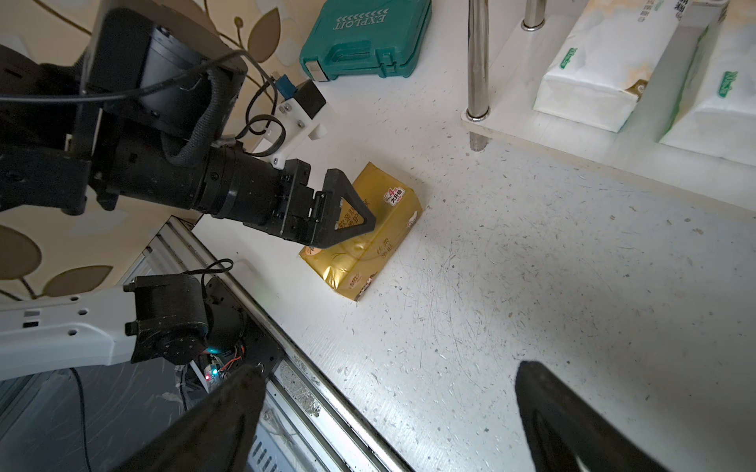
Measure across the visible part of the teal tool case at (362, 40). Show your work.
Real size ≈ 24.2 cm
Endpoints: (306, 40), (422, 40)
Size in pixels = 422 - 306 = 116 px
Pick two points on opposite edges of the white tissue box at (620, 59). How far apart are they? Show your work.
Real size ≈ 8.8 cm
Endpoints: (569, 33), (651, 75)
Size in pixels = sqrt((651 - 569)^2 + (75 - 33)^2) = 92 px
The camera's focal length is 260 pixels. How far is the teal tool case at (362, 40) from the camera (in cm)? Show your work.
Depth = focal length * real size / size in pixels = 260 * 24.2 / 116 = 54.2 cm
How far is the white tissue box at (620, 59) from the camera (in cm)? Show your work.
Depth = focal length * real size / size in pixels = 260 * 8.8 / 92 = 24.9 cm
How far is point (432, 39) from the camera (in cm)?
52.9
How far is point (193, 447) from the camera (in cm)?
6.5
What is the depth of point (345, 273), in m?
0.317
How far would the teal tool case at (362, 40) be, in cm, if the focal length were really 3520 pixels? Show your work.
Depth = focal length * real size / size in pixels = 3520 * 24.2 / 116 = 734.3 cm
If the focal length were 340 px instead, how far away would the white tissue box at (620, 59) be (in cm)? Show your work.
Depth = focal length * real size / size in pixels = 340 * 8.8 / 92 = 32.5 cm
